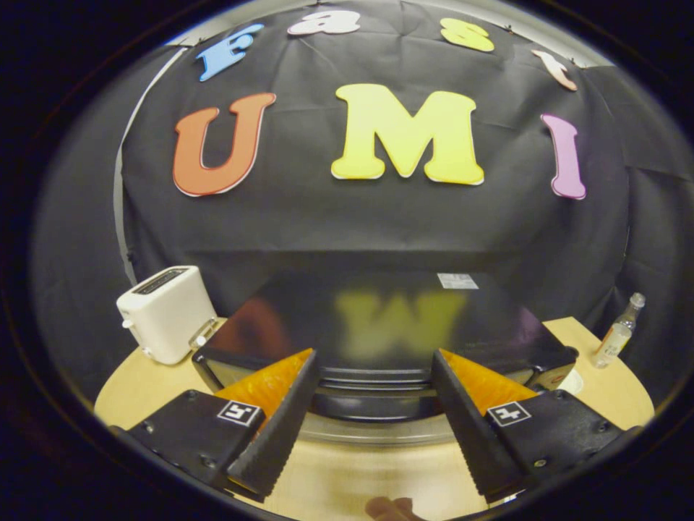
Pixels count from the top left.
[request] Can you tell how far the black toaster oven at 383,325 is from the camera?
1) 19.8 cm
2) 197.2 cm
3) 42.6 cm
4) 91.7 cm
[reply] 1
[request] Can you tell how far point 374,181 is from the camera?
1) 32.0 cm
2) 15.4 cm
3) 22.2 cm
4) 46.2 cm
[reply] 4
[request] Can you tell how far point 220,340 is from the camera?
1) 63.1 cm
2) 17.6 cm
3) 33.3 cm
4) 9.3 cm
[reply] 2
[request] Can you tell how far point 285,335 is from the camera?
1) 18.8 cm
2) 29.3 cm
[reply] 1
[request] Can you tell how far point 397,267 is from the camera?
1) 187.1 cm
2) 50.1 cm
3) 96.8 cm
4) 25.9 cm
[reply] 2
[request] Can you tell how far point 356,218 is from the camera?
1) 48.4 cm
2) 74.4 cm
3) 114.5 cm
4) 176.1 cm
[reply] 1
